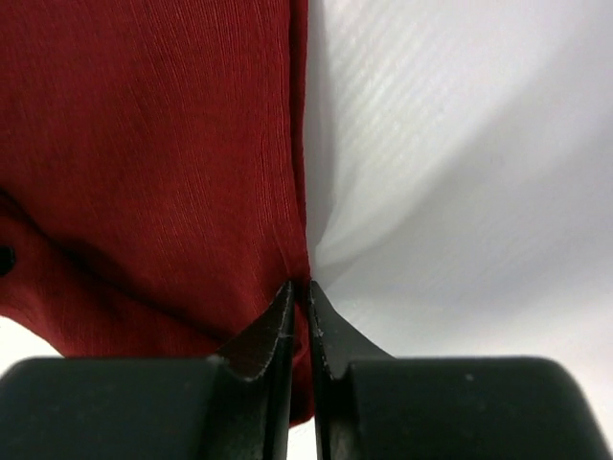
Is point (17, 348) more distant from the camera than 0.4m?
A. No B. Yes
A. No
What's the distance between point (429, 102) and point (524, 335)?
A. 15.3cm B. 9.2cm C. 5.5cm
B. 9.2cm
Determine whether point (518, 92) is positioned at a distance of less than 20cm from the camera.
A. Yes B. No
A. Yes
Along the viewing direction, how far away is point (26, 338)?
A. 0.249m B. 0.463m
A. 0.249m
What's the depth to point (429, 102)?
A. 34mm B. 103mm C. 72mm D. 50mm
B. 103mm
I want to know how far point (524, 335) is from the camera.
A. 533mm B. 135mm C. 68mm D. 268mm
B. 135mm
